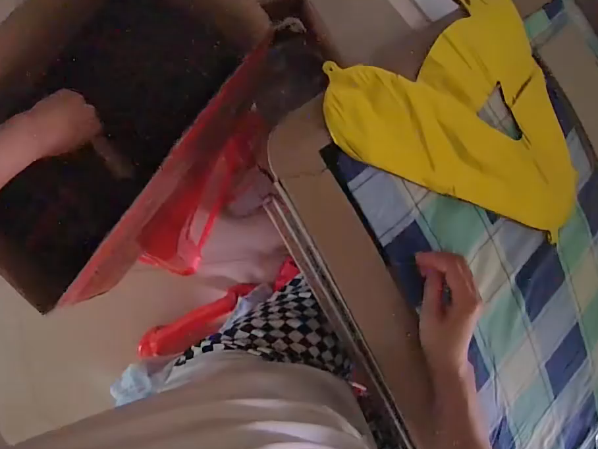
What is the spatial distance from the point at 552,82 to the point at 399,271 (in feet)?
1.262

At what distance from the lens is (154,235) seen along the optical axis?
609 millimetres

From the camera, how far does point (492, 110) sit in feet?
1.493

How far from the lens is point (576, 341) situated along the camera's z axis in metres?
0.481

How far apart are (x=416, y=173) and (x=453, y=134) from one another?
0.073 metres

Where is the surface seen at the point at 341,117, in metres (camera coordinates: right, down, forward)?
(0.046, -0.106, 0.399)

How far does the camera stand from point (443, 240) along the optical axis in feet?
1.393

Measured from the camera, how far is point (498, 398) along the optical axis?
0.441 m

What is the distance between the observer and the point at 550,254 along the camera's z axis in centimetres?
46.5

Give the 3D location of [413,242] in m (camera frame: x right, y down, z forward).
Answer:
(0.123, 0.019, 0.418)

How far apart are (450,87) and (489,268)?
20.9 centimetres

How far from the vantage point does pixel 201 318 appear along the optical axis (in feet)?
3.222

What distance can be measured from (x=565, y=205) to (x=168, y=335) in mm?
899

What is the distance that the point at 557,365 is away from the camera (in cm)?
47.1

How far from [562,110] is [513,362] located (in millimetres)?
349

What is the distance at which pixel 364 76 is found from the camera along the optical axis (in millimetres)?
407

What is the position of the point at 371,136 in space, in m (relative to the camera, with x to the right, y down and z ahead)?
(0.077, -0.089, 0.406)
